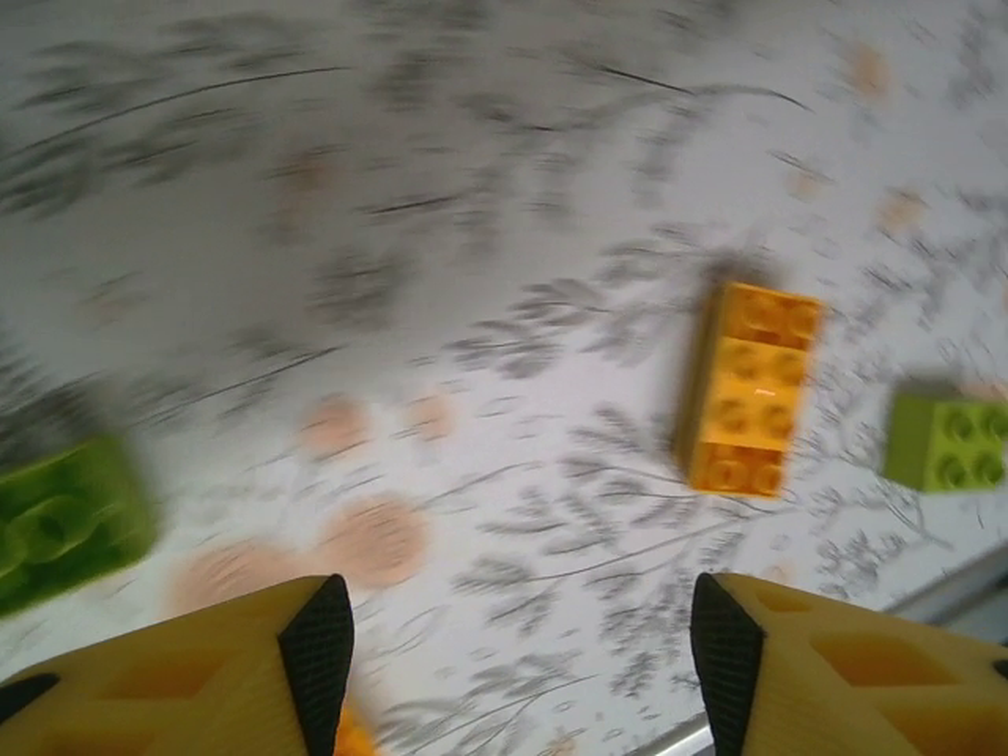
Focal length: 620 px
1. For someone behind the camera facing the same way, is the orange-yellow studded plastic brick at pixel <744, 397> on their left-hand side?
no
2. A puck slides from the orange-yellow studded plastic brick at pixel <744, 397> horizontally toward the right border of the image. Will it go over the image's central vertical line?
no
